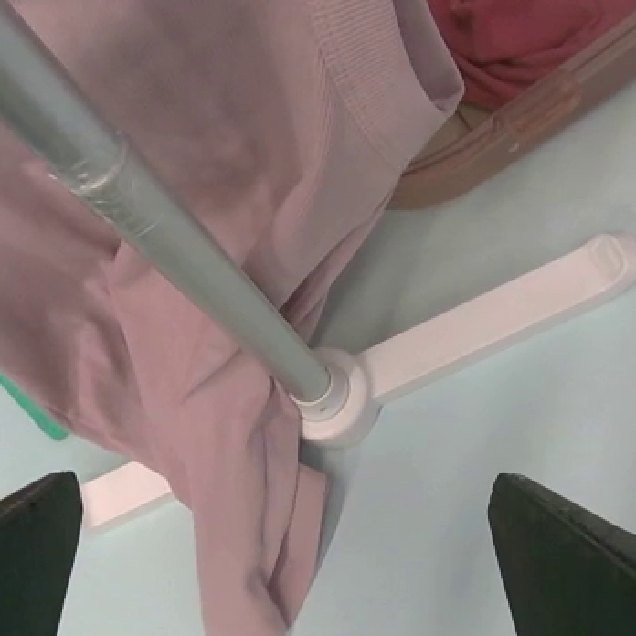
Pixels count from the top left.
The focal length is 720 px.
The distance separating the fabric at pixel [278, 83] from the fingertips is 0.16 m.
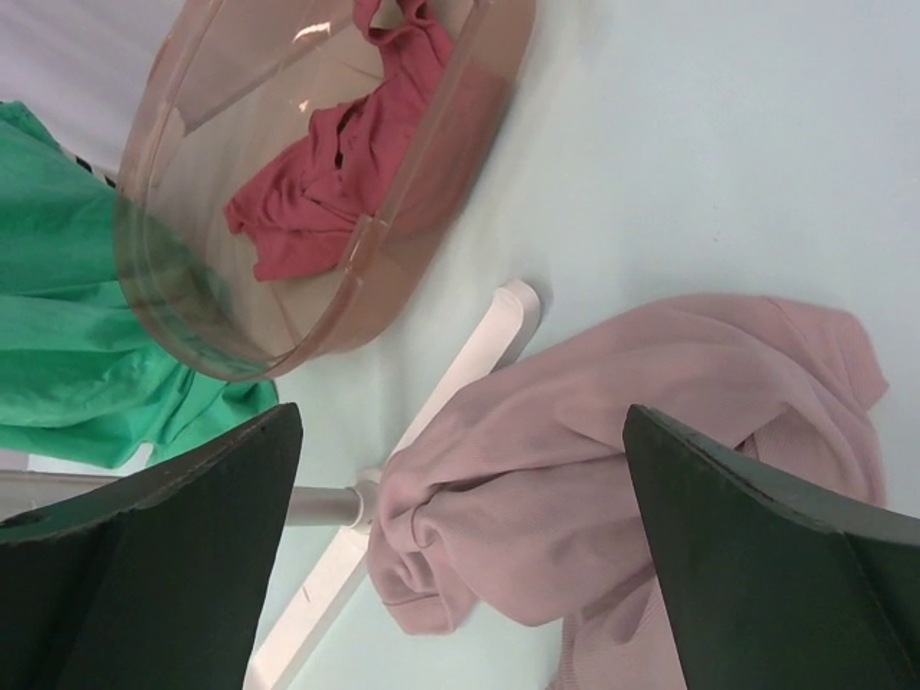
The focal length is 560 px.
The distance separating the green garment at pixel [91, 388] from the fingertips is 0.41 m.
